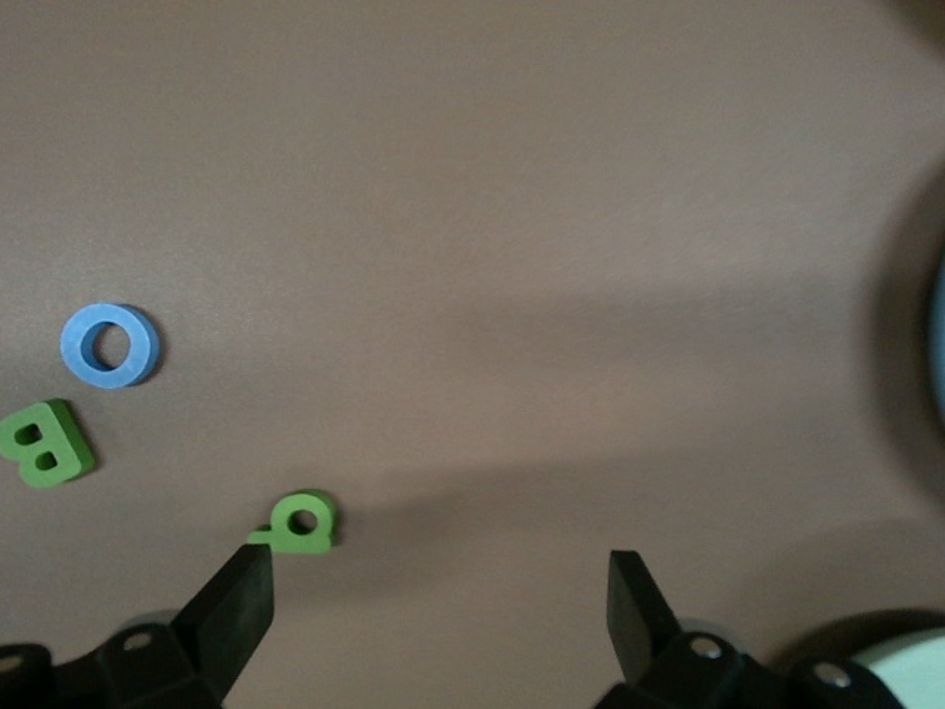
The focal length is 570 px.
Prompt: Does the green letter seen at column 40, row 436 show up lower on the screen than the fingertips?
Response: no

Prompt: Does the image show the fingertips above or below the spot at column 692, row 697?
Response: above

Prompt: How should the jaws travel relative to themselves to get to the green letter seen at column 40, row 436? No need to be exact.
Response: left: 0.16 m; up: 0.03 m; forward: 0.06 m

